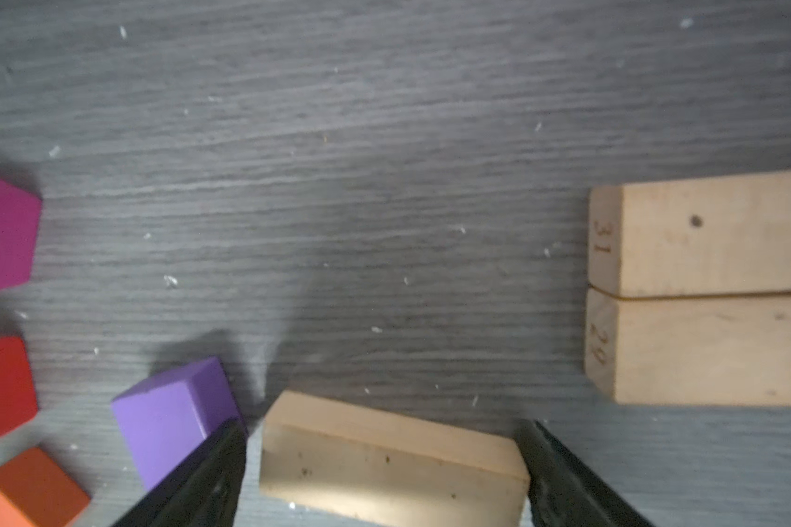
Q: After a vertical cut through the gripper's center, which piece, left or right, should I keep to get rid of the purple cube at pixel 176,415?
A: right
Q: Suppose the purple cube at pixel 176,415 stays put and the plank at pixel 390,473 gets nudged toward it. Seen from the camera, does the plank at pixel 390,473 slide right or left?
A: left
